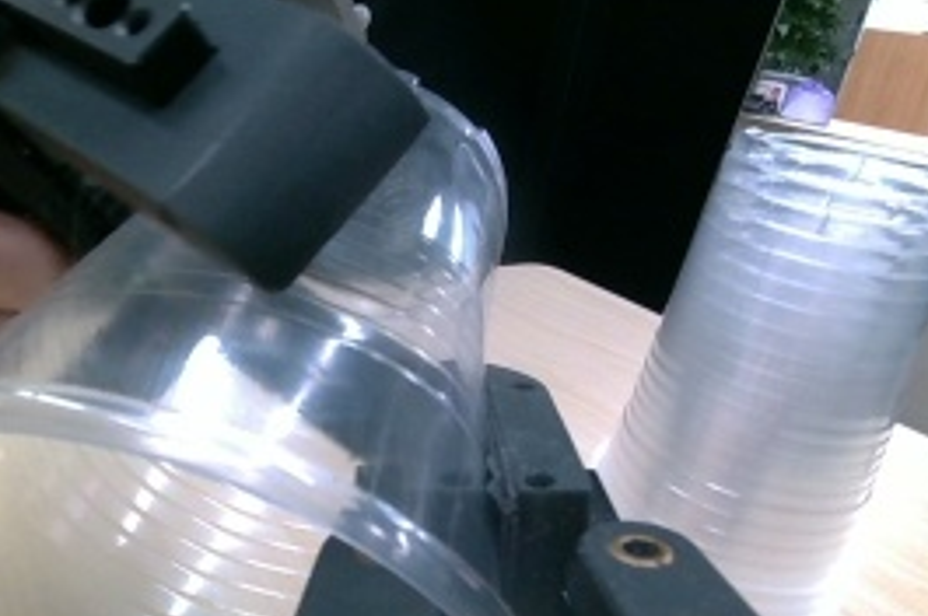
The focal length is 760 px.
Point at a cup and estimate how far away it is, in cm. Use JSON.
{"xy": [740, 460], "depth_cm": 17.2}
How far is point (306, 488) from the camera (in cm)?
6.7
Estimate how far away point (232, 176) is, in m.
0.065
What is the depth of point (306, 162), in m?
0.066
